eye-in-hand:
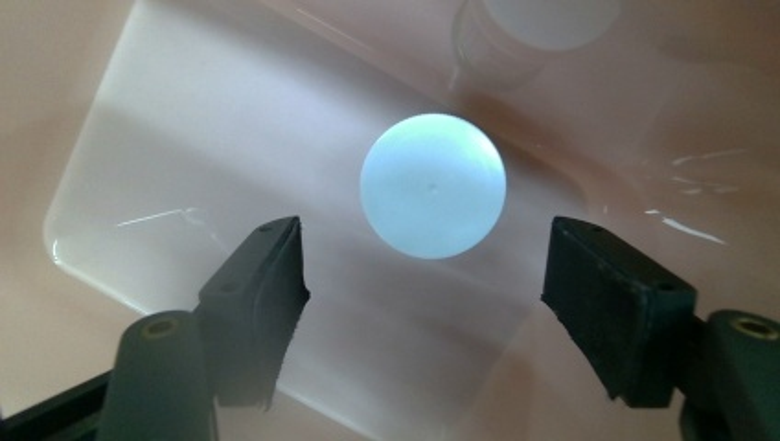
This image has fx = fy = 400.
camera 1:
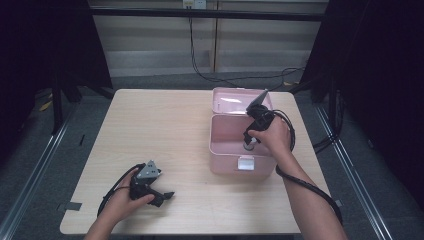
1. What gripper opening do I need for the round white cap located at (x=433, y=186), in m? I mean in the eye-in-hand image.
Approx. 0.040 metres
